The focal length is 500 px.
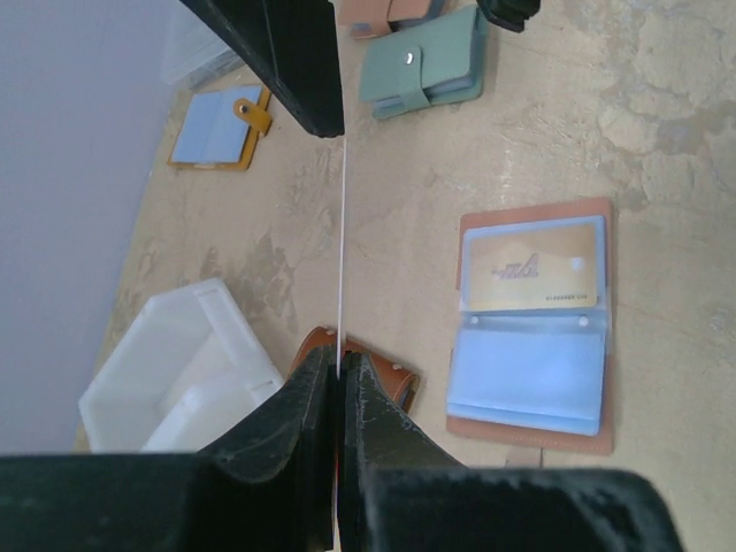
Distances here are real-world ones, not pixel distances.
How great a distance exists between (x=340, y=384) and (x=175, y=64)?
645mm

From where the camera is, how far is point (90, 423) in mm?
467

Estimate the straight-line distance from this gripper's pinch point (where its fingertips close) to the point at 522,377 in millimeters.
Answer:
200

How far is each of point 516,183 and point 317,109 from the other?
22.0cm

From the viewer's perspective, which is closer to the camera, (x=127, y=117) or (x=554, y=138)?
(x=554, y=138)

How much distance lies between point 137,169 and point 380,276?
436mm

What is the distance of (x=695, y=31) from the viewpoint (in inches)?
12.54

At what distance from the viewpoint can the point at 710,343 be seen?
275mm

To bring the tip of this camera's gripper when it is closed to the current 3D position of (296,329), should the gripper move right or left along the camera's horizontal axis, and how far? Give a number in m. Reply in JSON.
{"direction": "left", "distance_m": 0.058}

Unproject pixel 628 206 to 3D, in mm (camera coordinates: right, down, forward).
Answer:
(167, -44, 316)

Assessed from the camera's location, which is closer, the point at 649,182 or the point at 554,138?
the point at 649,182

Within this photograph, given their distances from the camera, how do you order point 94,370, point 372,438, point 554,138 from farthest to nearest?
point 94,370 → point 554,138 → point 372,438

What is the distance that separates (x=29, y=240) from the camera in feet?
1.889

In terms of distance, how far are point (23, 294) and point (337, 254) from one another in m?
0.401

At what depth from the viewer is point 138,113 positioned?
66.2cm

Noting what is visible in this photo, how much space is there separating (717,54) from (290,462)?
0.370 m

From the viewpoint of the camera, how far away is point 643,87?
1.078ft

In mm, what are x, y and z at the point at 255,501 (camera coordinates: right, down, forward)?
(-10, 20, 43)

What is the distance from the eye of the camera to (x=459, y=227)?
0.382 meters

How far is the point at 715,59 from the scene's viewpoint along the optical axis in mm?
308

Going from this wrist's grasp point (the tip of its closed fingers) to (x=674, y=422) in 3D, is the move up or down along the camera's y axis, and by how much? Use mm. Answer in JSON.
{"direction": "down", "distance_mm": 57}

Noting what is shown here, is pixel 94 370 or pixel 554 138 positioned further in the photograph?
pixel 94 370

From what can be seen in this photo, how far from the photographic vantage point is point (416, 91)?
1.327 ft

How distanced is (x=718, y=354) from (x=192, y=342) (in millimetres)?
443

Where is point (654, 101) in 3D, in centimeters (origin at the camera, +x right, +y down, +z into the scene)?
(18.8, -11.4, 32.2)

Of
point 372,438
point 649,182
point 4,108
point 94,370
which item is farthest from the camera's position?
point 94,370

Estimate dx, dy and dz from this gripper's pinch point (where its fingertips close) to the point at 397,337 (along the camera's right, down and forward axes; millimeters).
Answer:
(31, 23, 242)
